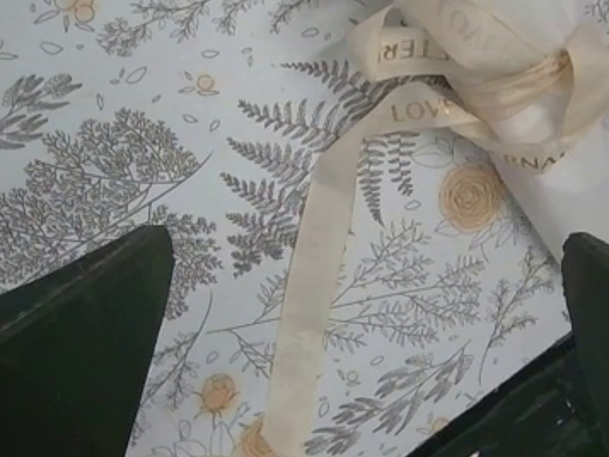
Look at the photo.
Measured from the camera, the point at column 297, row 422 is 0.379 meters away.
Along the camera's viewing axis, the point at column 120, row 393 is 0.129 meters out.
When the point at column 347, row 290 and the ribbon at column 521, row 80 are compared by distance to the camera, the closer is the ribbon at column 521, row 80.
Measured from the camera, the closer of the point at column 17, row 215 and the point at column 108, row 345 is the point at column 108, row 345.
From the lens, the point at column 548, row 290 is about 0.400 meters away.
